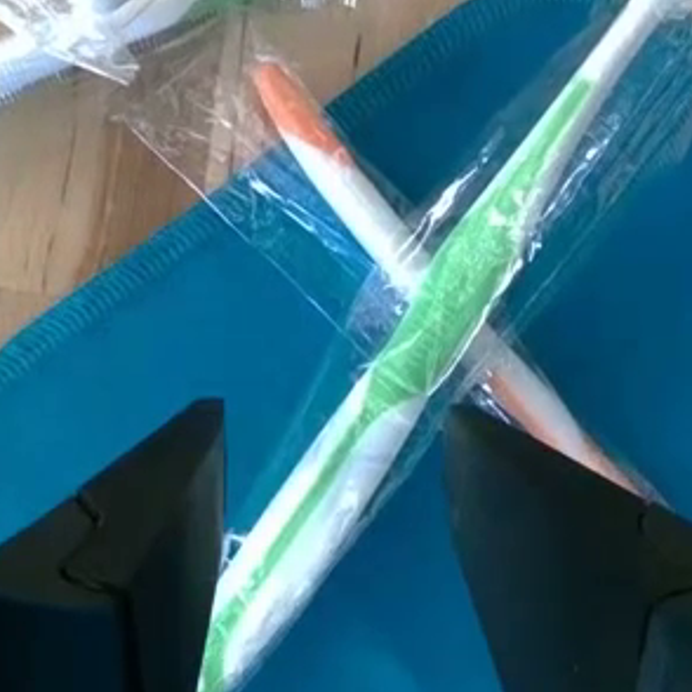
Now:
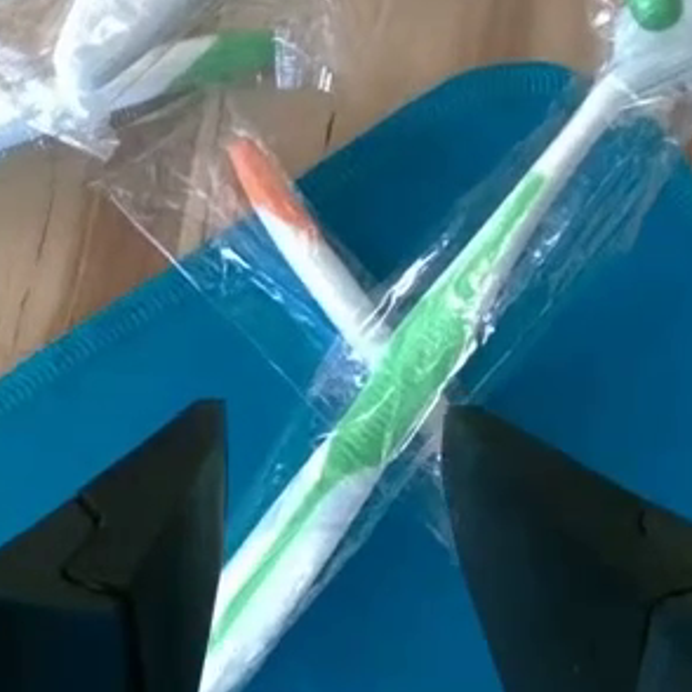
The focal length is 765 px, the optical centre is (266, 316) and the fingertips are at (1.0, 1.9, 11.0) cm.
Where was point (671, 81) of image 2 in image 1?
out of view
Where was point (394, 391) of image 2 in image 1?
[436, 318]
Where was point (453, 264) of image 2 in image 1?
[493, 181]
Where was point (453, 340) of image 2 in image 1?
[496, 259]
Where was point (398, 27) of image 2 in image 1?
out of view
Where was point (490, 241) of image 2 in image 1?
[533, 153]
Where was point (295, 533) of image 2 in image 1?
[339, 465]
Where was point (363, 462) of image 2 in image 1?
[406, 392]
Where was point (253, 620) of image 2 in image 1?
[298, 557]
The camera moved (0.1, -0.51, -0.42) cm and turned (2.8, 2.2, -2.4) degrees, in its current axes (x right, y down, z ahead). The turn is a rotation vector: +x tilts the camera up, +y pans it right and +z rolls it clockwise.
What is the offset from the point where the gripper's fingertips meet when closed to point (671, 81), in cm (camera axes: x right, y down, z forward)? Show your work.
Match in image 1: out of view, so can't triangulate
Estimated depth ≈ 10.9 cm
Right of the camera = (x - centre x) × depth / focal length = (671 - 266) × 10.9 / 765 = 5.8 cm
Down from the camera = (y - centre y) × depth / focal length = (81 - 316) × 10.9 / 765 = -3.3 cm
From the fingertips = (right, down, depth) - fingertips = (5.8, -3.3, 10.9) - (1.0, 1.9, 11.0) = (4.8, -5.2, -0.1) cm
Between the fingers? no
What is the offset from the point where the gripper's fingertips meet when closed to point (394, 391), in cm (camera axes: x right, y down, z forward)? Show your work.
Match in image 1: (436, 318)
Lens distortion: small
With the camera's turn undone = (436, 318) rotated by (-2.8, -2.2, 2.4) degrees = (405, 362)
Shift in y = 362 - 391 = -29 px
Pixels from centre = 362 - 316 = 46 px
Depth = (focal length × move down - pixels from centre × move ahead) / shift = (765 × (-0.51) - 46 × (-0.42)) / (-29) = (-390.15 - (-19.32)) / (-29) = -370.83 / (-29) = 12.8 cm
Right of the camera = (x - centre x) × depth / focal length = (394 - 266) × 12.8 / 765 = 2.1 cm
Down from the camera = (y - centre y) × depth / focal length = (391 - 316) × 12.8 / 765 = 1.3 cm
From the fingertips = (right, down, depth) - fingertips = (2.1, 1.3, 12.8) - (1.0, 1.9, 11.0) = (1.1, -0.6, 1.8) cm
Between the fingers? no
